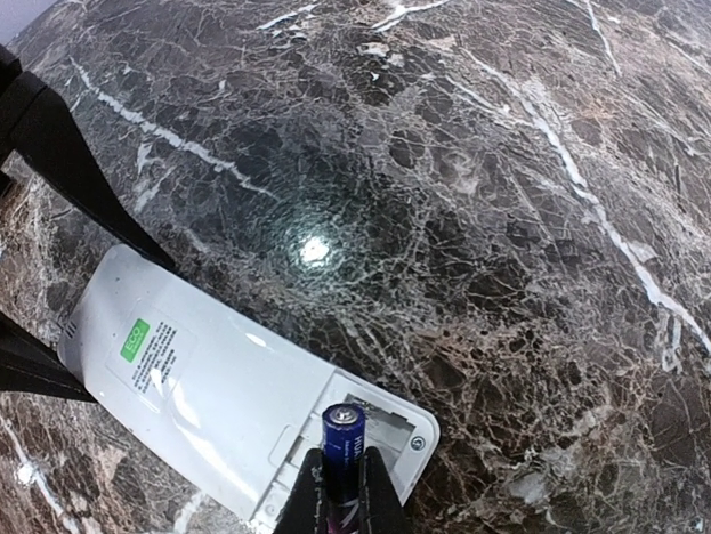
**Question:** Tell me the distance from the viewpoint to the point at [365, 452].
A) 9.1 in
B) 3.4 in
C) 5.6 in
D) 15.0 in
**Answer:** B

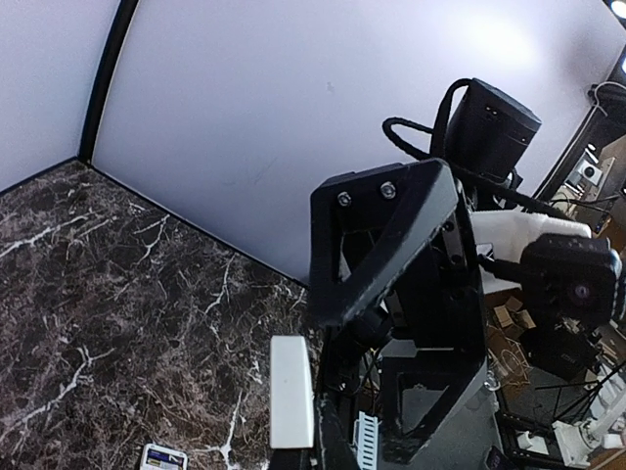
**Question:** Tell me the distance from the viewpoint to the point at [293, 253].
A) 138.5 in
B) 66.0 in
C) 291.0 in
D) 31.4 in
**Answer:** D

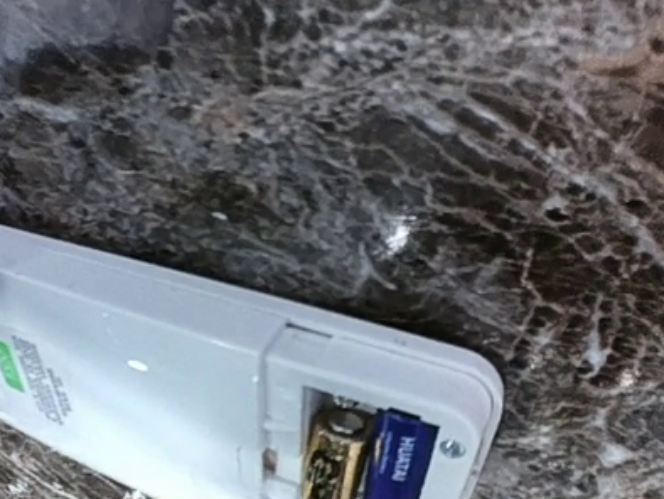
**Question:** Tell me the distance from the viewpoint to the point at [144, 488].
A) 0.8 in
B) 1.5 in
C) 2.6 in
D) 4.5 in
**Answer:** D

